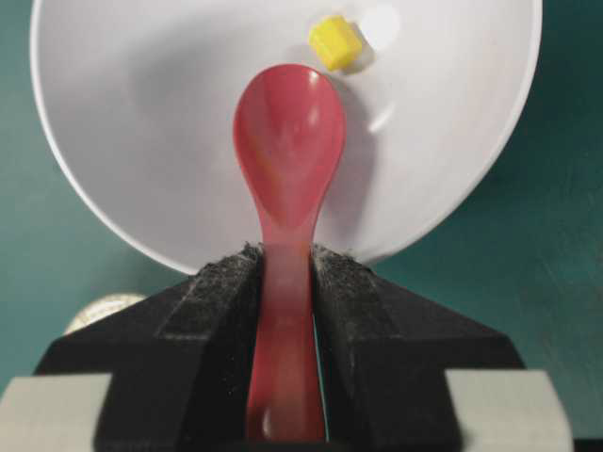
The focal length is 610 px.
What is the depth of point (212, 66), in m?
0.22
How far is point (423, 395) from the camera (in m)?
0.08
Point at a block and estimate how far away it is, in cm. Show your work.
Location: (336, 42)
Endpoints: (320, 22), (350, 62)
Apparent span = sqrt((350 - 320)^2 + (62 - 22)^2) = 50 px
Real span: about 1.7 cm
Depth = focal length * real span / apparent span = 610 * 1.7 / 50 = 20.7 cm
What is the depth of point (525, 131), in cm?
21.8
